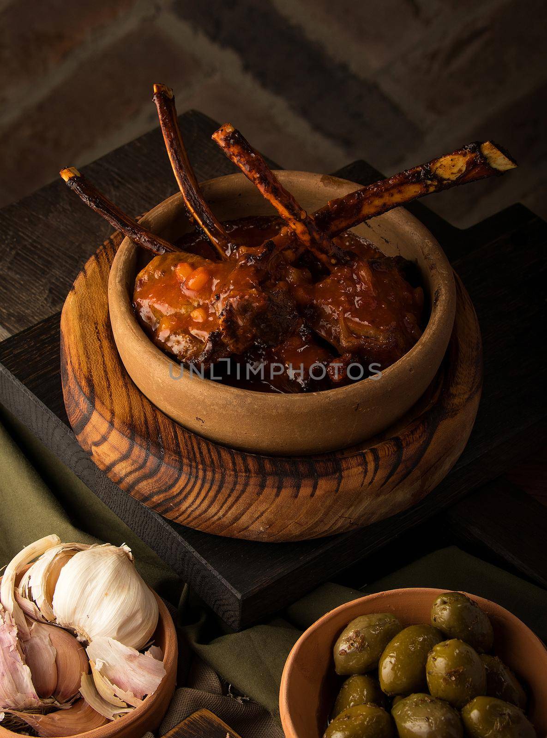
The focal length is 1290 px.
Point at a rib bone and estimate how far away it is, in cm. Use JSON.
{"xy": [413, 185], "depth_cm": 51.1}
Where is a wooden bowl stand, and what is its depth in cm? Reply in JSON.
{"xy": [246, 476], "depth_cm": 50.6}
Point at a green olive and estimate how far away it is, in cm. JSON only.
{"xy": [364, 643], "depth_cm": 47.8}
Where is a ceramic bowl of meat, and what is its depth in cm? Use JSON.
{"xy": [265, 407], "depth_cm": 48.9}
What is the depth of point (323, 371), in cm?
50.6
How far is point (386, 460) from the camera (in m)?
0.512
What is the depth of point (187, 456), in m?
0.513
